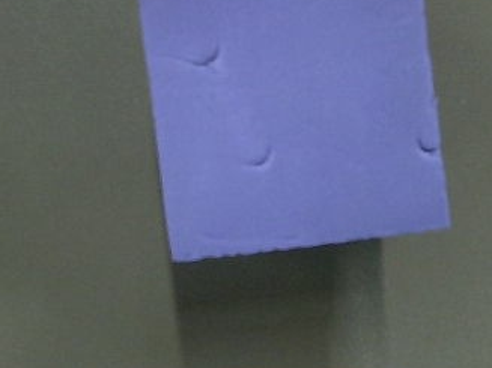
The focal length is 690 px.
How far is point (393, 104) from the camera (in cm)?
15.0
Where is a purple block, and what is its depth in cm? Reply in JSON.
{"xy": [295, 104], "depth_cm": 14.9}
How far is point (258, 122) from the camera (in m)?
0.149
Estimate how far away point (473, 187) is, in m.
0.211
